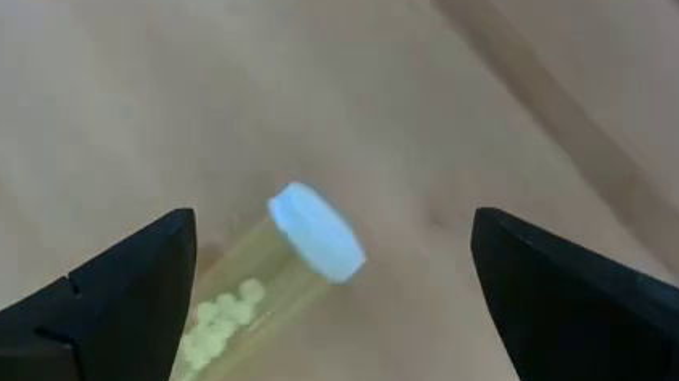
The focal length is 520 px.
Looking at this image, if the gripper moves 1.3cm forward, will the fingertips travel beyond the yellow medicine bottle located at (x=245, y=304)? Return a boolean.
false
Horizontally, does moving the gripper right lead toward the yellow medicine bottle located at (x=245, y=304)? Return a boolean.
false
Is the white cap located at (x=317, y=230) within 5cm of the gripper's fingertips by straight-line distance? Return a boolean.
true
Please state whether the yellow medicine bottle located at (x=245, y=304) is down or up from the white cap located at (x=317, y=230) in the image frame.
down
